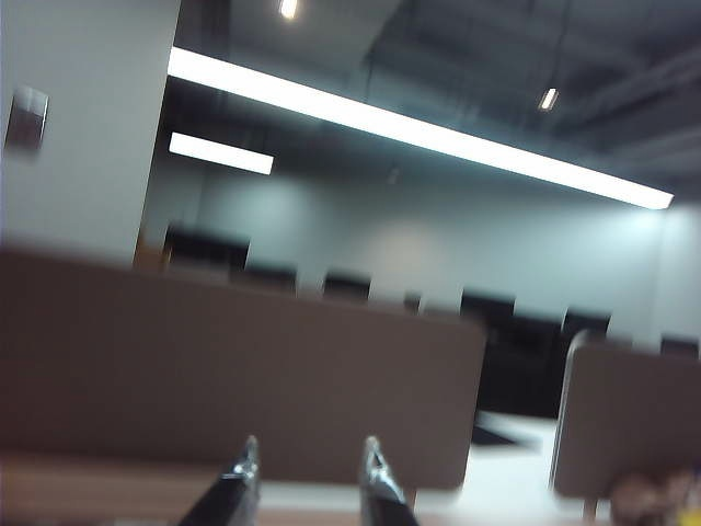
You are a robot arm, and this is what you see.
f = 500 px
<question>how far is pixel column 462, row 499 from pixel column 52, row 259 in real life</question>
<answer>0.87 m</answer>
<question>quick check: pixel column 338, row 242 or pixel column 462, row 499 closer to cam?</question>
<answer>pixel column 462, row 499</answer>
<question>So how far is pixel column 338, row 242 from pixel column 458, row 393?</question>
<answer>4.90 m</answer>
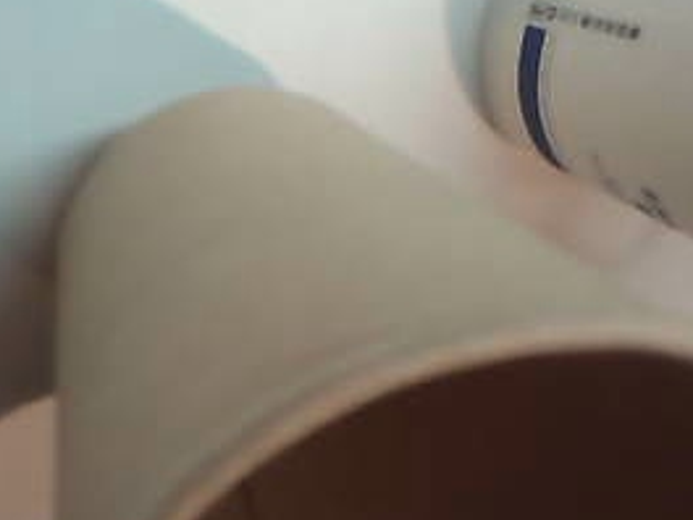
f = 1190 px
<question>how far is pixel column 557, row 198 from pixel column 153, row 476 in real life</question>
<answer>0.18 m</answer>
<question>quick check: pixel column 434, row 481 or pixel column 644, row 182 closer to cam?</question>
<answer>pixel column 434, row 481</answer>
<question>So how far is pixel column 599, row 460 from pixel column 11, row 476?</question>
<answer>0.10 m</answer>
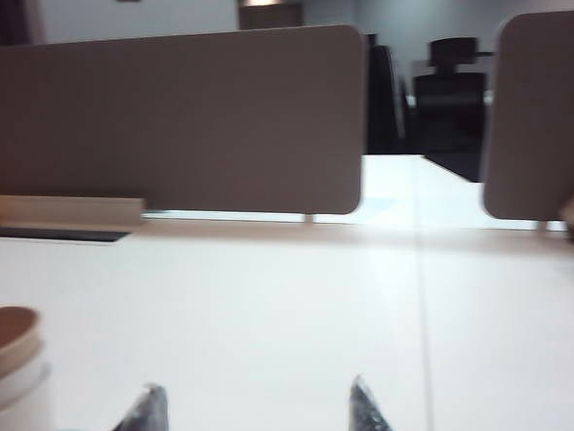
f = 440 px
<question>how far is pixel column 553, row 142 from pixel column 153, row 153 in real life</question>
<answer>0.69 m</answer>
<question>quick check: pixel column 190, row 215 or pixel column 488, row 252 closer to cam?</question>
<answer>pixel column 488, row 252</answer>
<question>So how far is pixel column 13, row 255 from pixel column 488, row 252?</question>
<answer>0.77 m</answer>
